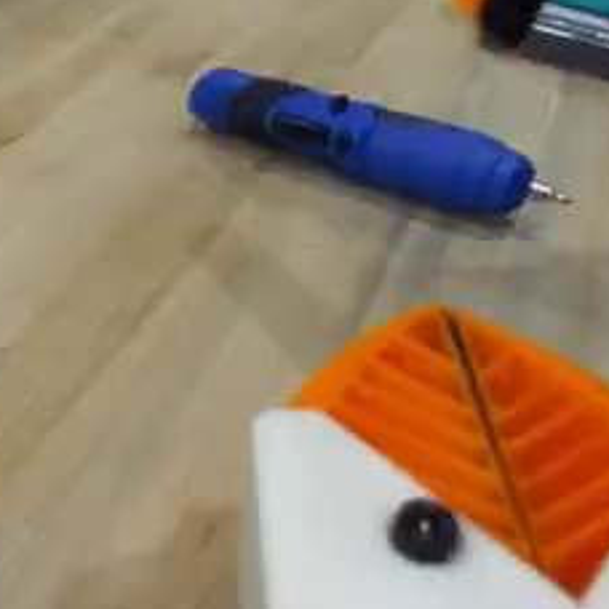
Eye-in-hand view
Checking: how far is the blue screwdriver at x=356, y=140 from my camera right now? Report lengths in millimeters. -> 551
How far should the jaws open to grab the blue screwdriver at x=356, y=140? Report lengths in millimeters. -> 45
What would a ruler say the blue screwdriver at x=356, y=140 is, lengthwise? Report lengths in millimeters. -> 234
